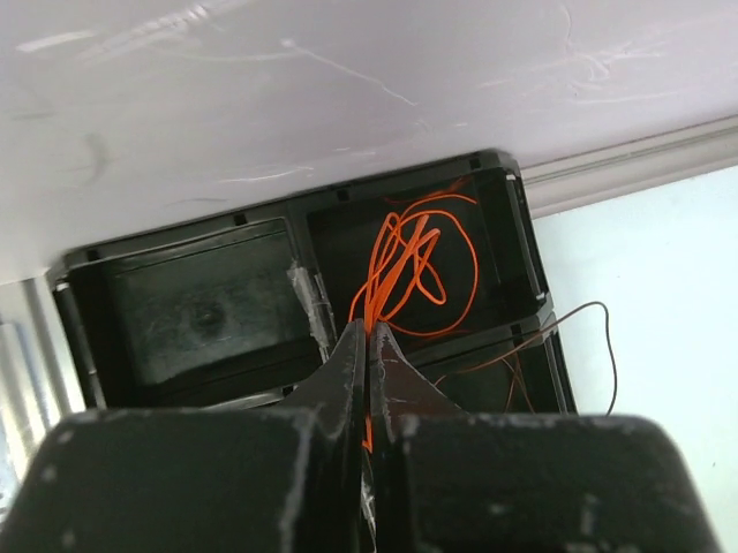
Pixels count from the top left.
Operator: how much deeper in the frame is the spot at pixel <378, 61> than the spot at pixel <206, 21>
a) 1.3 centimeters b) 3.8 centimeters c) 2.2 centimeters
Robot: b
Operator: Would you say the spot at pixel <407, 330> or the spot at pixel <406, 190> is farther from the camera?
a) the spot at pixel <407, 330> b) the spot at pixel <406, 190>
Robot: a
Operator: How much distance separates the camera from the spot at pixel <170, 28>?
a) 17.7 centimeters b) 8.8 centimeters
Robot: b
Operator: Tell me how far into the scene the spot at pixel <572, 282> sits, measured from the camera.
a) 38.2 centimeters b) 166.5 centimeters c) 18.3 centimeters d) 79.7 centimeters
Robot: a
